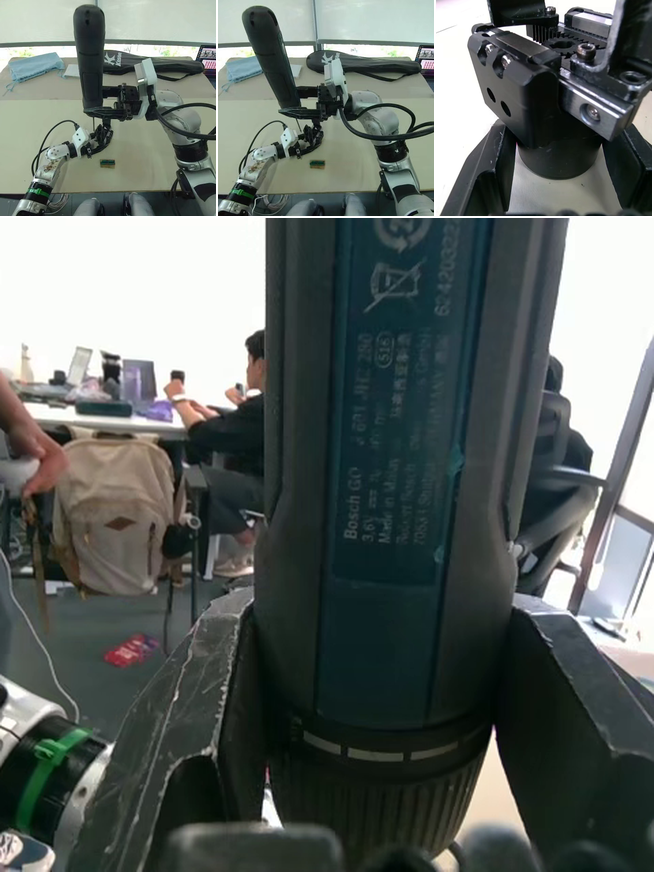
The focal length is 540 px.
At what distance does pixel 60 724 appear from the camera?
0.932 ft

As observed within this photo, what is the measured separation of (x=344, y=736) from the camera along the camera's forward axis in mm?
75

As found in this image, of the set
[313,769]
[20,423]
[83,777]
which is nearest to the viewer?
[313,769]

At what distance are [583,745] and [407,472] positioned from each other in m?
0.037

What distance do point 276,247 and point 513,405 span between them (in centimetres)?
3.3

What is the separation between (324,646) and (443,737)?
0.023 meters

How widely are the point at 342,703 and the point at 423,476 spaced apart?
3.3 cm

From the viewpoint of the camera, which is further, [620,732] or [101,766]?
[101,766]

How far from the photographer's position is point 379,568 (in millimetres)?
65

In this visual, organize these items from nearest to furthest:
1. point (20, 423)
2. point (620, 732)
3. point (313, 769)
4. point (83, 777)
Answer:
1. point (620, 732)
2. point (313, 769)
3. point (83, 777)
4. point (20, 423)

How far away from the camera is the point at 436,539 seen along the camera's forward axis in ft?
0.210

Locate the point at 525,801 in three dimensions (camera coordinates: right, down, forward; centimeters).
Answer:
(2.8, 3.7, 7.6)

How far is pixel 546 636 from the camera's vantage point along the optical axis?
70 millimetres

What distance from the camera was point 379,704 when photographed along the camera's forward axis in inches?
2.87

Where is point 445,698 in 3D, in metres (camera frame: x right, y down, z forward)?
(0.016, 0.021, 0.074)

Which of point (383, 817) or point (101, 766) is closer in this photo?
point (383, 817)

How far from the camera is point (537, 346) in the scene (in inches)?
2.43

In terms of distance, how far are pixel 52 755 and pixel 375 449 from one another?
27.6 centimetres

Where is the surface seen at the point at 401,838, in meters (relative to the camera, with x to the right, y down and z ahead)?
(0.012, 0.046, 0.084)

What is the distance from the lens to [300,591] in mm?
69

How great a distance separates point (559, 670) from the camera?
0.212 feet
